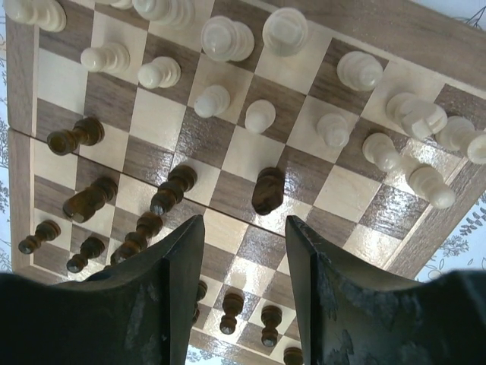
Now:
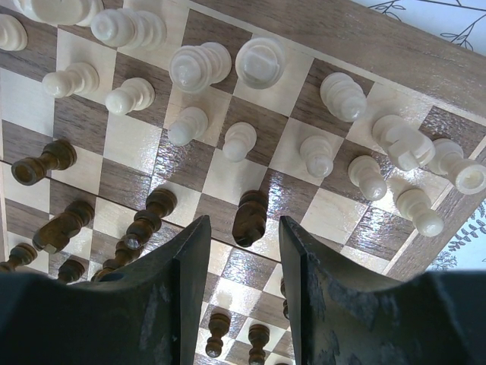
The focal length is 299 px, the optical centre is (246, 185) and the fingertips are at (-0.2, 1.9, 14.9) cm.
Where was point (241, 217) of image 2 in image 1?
[260, 188]
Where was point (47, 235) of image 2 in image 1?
[76, 204]
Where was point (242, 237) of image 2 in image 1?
[262, 204]
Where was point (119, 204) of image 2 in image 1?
[142, 180]
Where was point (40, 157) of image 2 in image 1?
[72, 130]
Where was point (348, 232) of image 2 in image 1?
[362, 210]
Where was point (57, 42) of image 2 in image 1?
[93, 23]
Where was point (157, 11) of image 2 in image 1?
out of view
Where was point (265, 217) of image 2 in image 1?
[282, 190]
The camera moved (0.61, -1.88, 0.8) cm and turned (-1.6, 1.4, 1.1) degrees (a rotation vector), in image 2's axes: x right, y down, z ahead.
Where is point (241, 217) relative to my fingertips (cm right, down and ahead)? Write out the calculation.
In image 1: (260, 188)
Lens distortion: small
Without the rotation = (260, 188) rotated by (1.6, -1.4, -1.1) degrees = (253, 179)
Disparity in y = 179 - 217 = -38 px
Pixels from centre = 179 - 185 = -6 px
Depth = (focal length · move down - pixels from centre · move ahead) / disparity = (299 · (-1.88) - (-6) · 0.8) / (-38) = (-562.12 - (-4.8)) / (-38) = -557.32 / (-38) = 14.7 cm
Right of the camera = (x - centre x) · depth / focal length = (241 - 246) · 14.7 / 299 = -0.2 cm
Down from the camera = (y - centre y) · depth / focal length = (217 - 185) · 14.7 / 299 = 1.6 cm
Offset = (right, down, depth) - fingertips = (-0.2, 1.6, 14.7) - (-0.2, 1.9, 14.9) = (0.0, -0.3, -0.2) cm
Between the fingers? yes
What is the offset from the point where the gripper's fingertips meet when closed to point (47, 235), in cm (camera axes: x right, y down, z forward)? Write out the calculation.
In image 1: (76, 204)
Lens distortion: small
Without the rotation = (76, 204) rotated by (1.6, -1.4, -1.1) degrees = (67, 199)
Disparity in y = 199 - 235 = -36 px
Pixels from centre = 199 - 185 = 14 px
Depth = (focal length · move down - pixels from centre · move ahead) / disparity = (299 · (-1.88) - 14 · 0.8) / (-36) = (-562.12 - 11.2) / (-36) = -573.32 / (-36) = 15.9 cm
Right of the camera = (x - centre x) · depth / focal length = (47 - 246) · 15.9 / 299 = -10.6 cm
Down from the camera = (y - centre y) · depth / focal length = (235 - 185) · 15.9 / 299 = 2.7 cm
Offset = (right, down, depth) - fingertips = (-10.6, 2.7, 15.9) - (-0.2, 1.9, 14.9) = (-10.4, 0.8, 1.0) cm
Between the fingers? no
